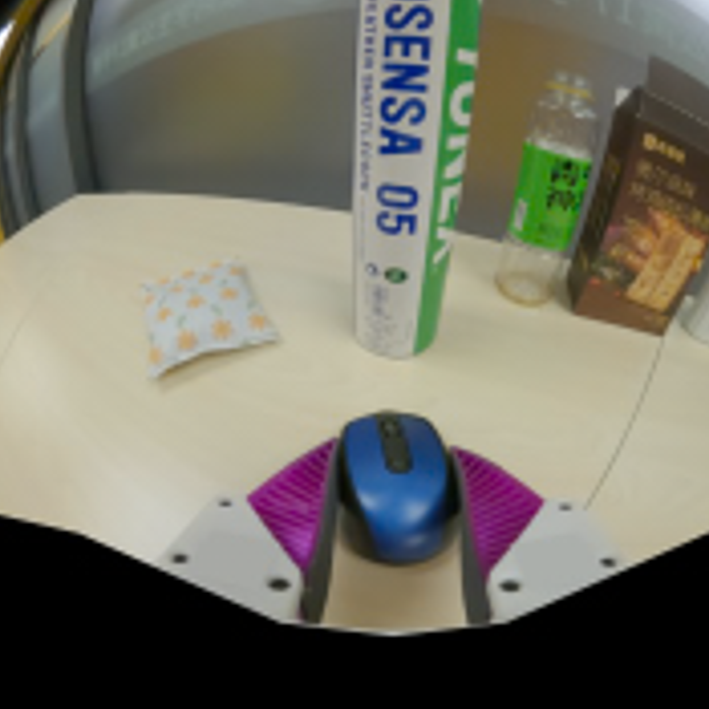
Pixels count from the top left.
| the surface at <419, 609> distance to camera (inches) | 5.5 |
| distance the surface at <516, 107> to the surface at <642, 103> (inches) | 9.3 |
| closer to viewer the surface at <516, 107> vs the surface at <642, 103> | surface at <642, 103> |
